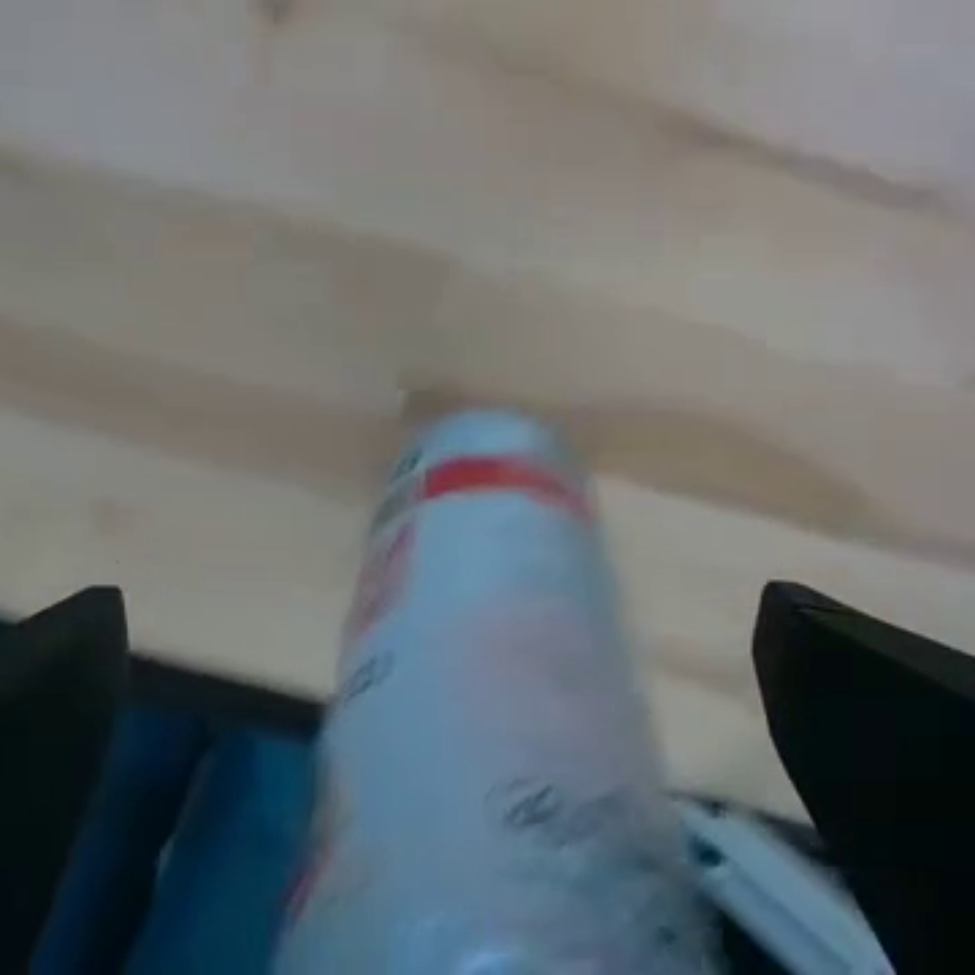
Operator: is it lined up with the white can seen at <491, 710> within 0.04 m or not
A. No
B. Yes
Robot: B
